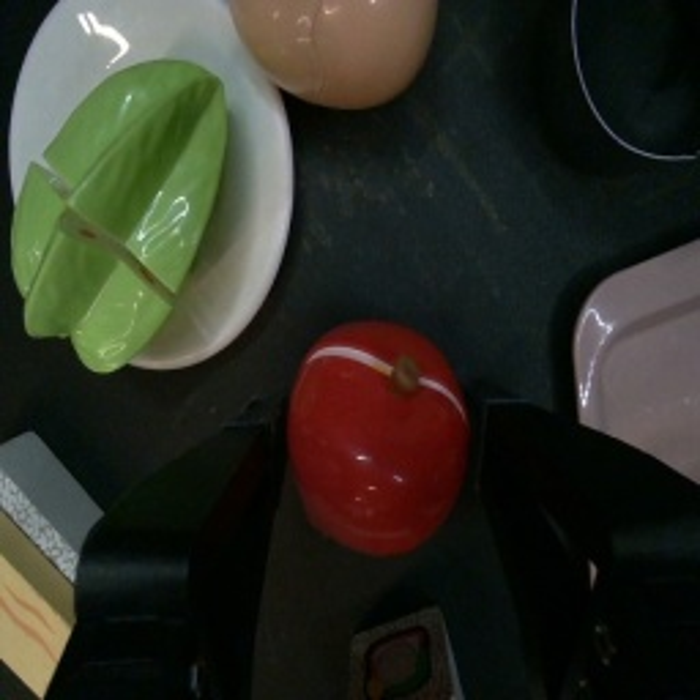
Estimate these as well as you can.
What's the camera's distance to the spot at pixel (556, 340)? 15.8 centimetres
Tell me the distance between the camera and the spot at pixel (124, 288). 12.7 centimetres
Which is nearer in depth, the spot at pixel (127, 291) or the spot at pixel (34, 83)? the spot at pixel (127, 291)
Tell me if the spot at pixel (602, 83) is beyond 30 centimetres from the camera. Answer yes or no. no
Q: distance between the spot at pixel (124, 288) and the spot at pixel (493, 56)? 13.6 centimetres
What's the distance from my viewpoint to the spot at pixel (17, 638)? 14.9 centimetres
